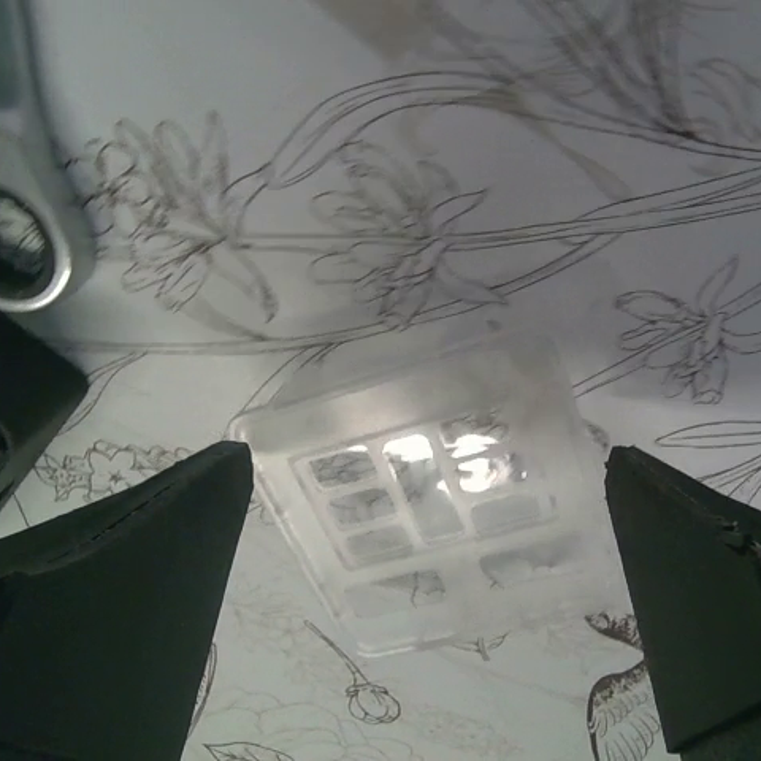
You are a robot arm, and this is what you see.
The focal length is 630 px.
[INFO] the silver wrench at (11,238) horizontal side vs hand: left
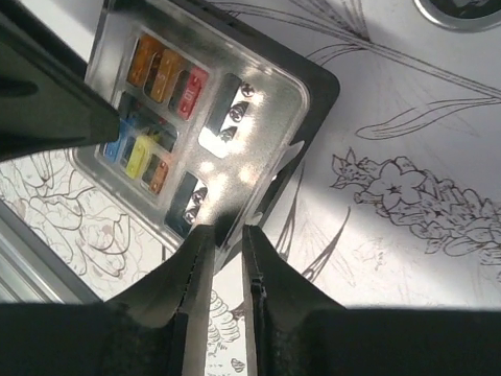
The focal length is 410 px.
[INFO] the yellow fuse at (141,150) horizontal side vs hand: left
